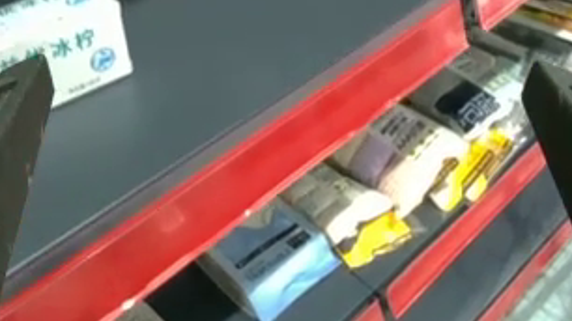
Question: Camera-to-grey shelf seen at (266, 4) range?
Answer: 416 mm

Question: What is the distance between the camera and point (60, 36)?
Answer: 320 mm

Question: Checking: how far is point (393, 49) from my camera right now?
Answer: 397 mm

Question: Find the distance between point (217, 122) and the camera.
Answer: 334 mm

